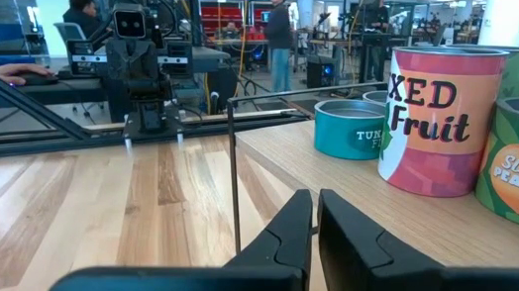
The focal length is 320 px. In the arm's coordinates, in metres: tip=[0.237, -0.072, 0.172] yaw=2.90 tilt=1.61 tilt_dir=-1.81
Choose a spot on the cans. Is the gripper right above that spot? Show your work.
Cans: at (443, 118)
Going straight down, the gripper lands: below the image
Gap right in the image ≈ 0.075 m
Gap up in the image ≈ 0.075 m
Image right, in the arm's axes = (cos(yaw), sin(yaw)) = (cos(2.90), sin(2.90)) = (-0.971, 0.239)
Image up, in the arm's axes = (-sin(yaw), cos(yaw)) = (-0.239, -0.971)
Move = gap right · image right + gap up · image up = 0.075 · (-0.971, 0.239) + 0.075 · (-0.239, -0.971) = (-0.091, -0.055) m
Target = tip + move = (0.237, -0.072) + (-0.091, -0.055) = (0.146, -0.127) m
Length of the move = √((-0.091)² + (-0.055)²) = 0.106 m
Lined up (within 0.02 m)? 0.106 ≥ 0.02, so no
